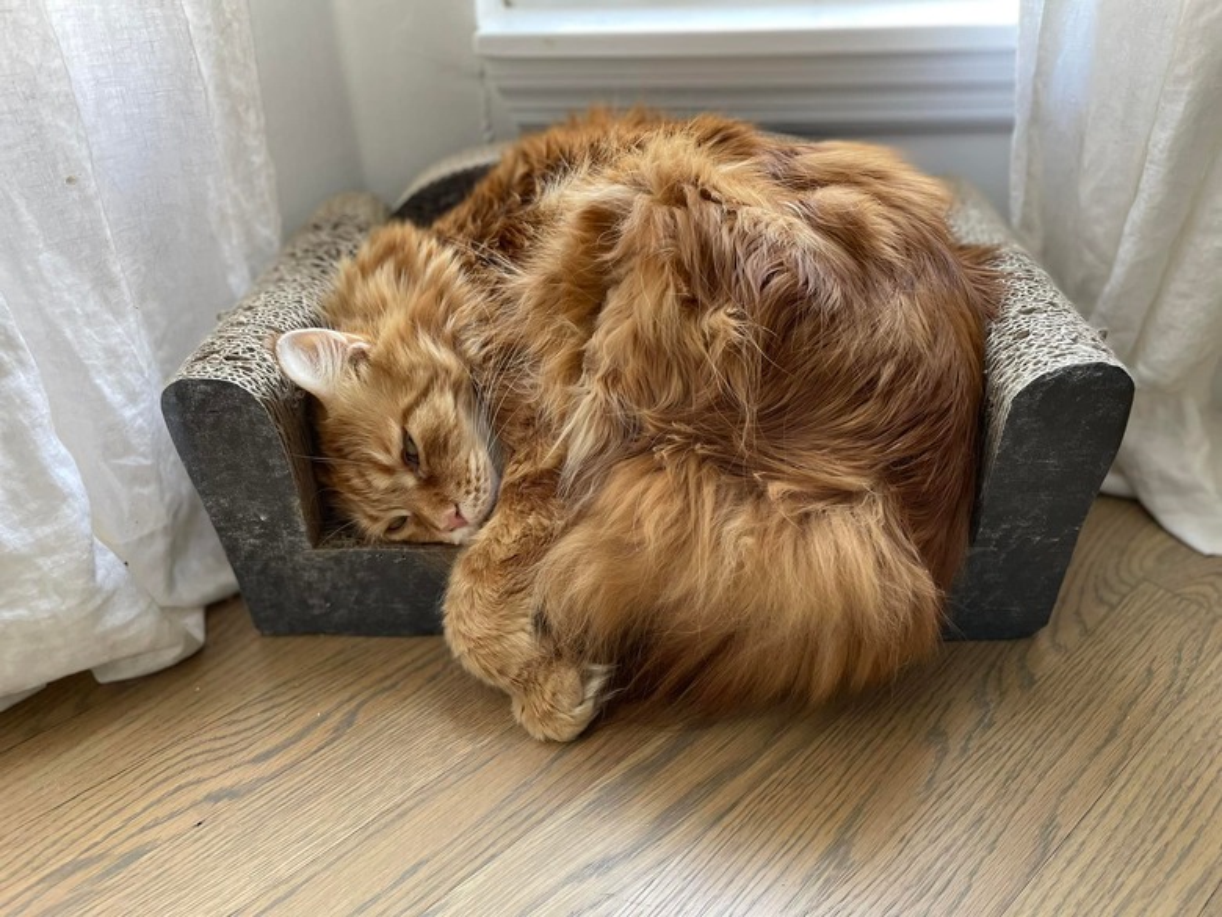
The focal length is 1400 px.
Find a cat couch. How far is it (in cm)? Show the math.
Location: (404, 587)
Edge pixels: (177, 438), (1117, 438)
Size in pixels = 1117 - 177 = 940 px
True size: about 49.1 cm
Distance from the camera = focal length * true size / size in pixels = 1400 * 49.1 / 940 = 73.1 cm
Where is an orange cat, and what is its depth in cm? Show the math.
Location: (666, 414)
Edge pixels: (284, 364), (973, 420)
Size in pixels = sqrt((973 - 284)^2 + (420 - 364)^2) = 691 px
True size: about 34.2 cm
Distance from the camera = focal length * true size / size in pixels = 1400 * 34.2 / 691 = 69.3 cm
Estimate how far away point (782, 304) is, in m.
0.661
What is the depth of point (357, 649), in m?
0.790
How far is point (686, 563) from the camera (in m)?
0.666
